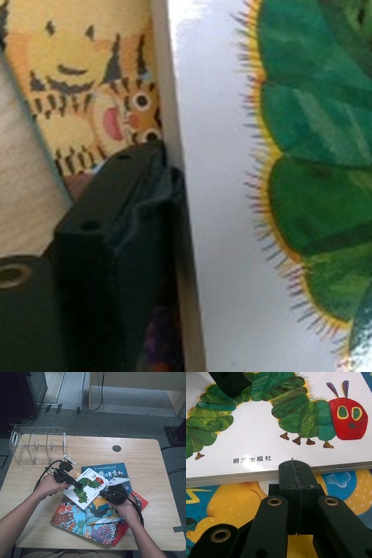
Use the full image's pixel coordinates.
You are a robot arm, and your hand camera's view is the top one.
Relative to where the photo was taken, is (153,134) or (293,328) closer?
(293,328)

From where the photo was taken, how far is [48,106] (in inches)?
4.01

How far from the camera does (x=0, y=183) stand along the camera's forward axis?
0.115 metres

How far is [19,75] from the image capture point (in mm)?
101

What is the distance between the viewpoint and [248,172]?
3.31 inches

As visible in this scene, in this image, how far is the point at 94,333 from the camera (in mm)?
72

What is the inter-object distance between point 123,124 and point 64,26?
0.022 meters

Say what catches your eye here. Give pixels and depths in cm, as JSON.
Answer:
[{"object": "tiger book", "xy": [75, 92], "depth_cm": 10.4}]

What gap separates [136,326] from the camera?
7.5 cm

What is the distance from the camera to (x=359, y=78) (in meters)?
0.091

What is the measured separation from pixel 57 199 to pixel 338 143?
0.211 feet

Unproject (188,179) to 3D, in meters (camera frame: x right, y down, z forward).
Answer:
(0.001, -0.001, 0.082)

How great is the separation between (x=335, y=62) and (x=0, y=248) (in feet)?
0.260

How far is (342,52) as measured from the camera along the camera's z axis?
0.300ft

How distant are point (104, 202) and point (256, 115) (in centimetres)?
3.0

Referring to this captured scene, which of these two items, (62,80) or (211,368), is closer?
(211,368)

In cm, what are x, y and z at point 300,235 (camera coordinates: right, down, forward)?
(2.0, 0.8, 8.5)
